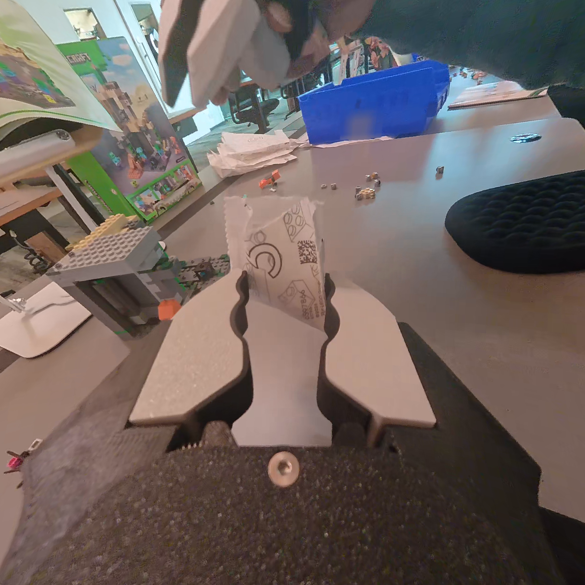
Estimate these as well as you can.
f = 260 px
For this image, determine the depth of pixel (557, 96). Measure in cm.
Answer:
about 52.2 centimetres
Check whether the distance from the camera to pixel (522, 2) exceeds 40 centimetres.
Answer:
no
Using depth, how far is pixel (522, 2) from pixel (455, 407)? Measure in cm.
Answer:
about 30.2 centimetres
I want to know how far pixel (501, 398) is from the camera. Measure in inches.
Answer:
about 6.2 inches
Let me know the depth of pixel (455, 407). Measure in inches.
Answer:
about 2.6 inches
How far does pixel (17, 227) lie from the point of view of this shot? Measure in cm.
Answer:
about 119.7 centimetres
